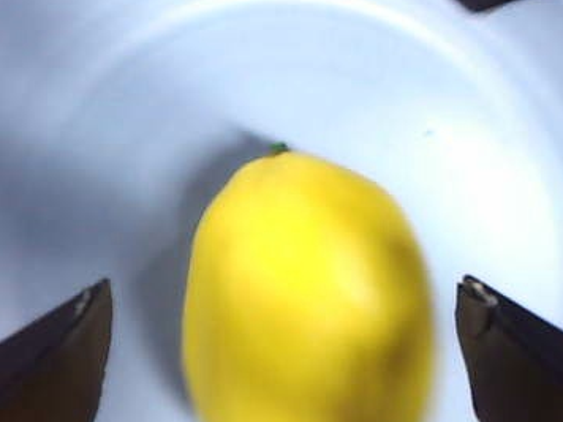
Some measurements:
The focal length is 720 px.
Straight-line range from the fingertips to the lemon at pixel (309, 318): 2.1 centimetres.
